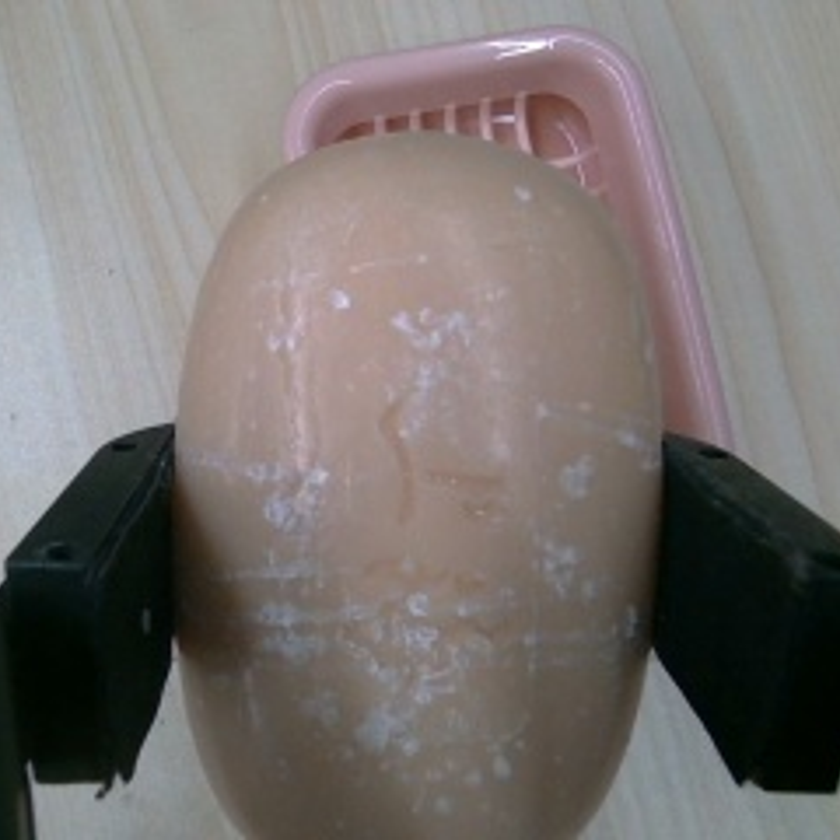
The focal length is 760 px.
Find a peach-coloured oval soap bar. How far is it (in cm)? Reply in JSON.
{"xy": [418, 502], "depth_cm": 7.1}
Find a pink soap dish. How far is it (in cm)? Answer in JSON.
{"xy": [540, 92], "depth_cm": 17.4}
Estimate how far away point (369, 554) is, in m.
0.071
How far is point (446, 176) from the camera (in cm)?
7.8
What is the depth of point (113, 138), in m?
0.204
